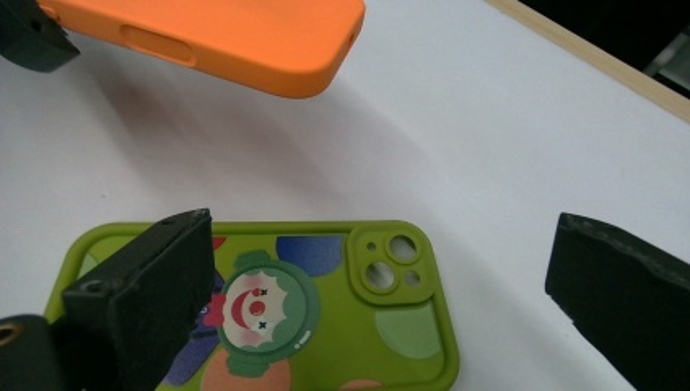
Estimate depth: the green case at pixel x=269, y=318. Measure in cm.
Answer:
Roughly 13.6 cm.
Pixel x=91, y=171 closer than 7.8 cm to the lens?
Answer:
No.
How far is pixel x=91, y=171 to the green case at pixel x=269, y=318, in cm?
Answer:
That's roughly 11.9 cm.
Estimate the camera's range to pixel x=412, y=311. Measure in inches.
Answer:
It's roughly 5.7 in from the lens.
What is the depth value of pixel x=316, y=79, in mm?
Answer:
Roughly 113 mm.
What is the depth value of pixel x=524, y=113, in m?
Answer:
About 0.254 m from the camera.
